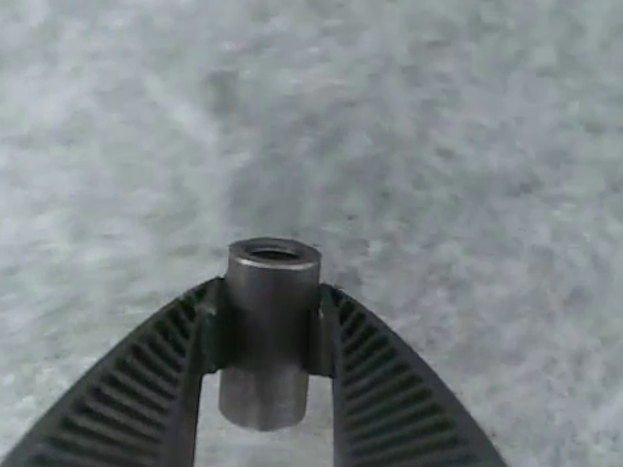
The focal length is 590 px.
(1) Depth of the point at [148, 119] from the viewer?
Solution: Looks like 5.8 inches.
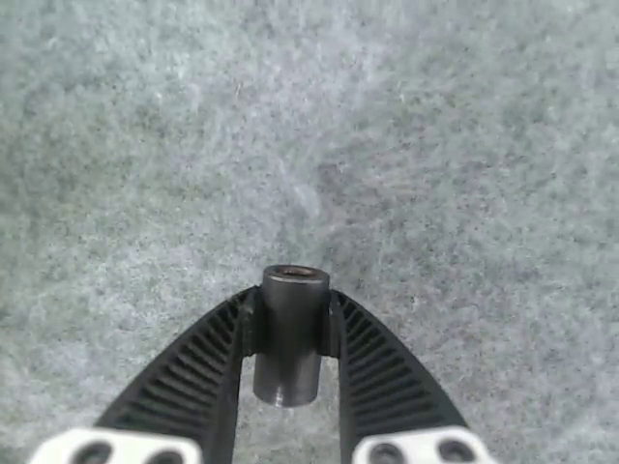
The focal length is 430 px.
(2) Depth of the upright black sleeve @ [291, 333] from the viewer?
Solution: Looks like 4.7 inches.
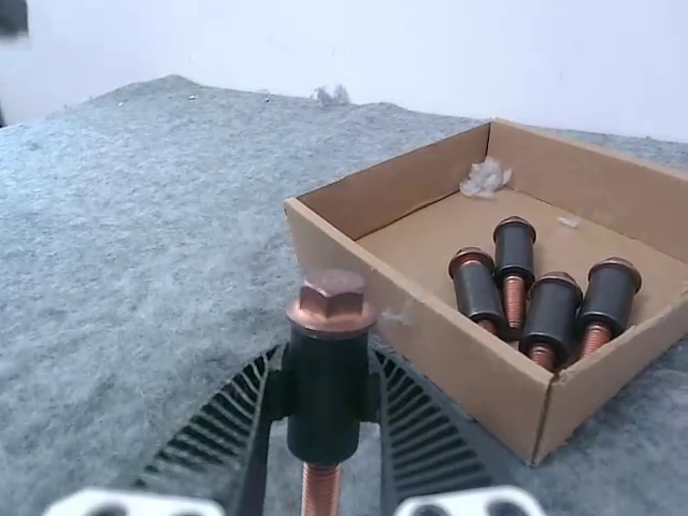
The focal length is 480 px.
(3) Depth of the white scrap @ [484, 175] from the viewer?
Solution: Looks like 11.9 inches.
